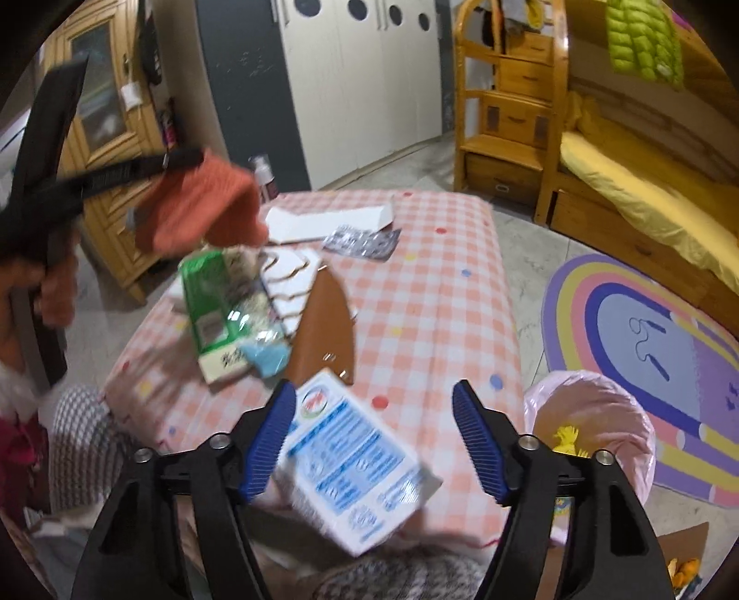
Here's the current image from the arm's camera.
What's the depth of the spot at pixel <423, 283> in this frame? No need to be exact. Depth: 29 centimeters.
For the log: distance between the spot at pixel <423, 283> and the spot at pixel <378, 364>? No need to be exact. Best guess: 11 centimeters.
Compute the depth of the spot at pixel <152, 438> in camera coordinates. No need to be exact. The depth is 19 centimeters.
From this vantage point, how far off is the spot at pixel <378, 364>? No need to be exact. 23 centimeters or so.
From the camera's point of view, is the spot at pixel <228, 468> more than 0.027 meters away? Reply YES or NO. YES
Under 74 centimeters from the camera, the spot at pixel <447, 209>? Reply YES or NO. YES
